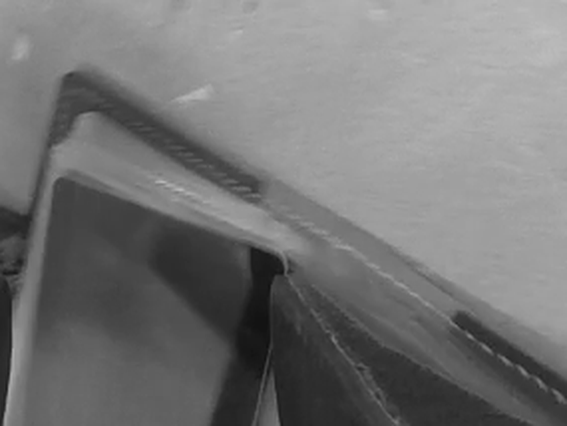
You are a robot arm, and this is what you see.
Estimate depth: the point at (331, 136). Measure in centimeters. 15.7 centimetres.
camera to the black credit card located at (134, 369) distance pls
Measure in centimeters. 17.3 centimetres.
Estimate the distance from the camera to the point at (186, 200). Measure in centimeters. 17.0 centimetres.
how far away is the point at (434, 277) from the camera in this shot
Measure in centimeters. 15.0 centimetres.
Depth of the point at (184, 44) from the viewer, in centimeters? 17.3 centimetres.
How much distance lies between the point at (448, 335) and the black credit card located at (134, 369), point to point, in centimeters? 6.3 centimetres.
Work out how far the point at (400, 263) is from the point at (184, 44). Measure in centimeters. 6.2 centimetres.
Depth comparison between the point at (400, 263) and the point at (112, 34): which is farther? The point at (112, 34).
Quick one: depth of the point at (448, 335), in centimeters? 15.0 centimetres.
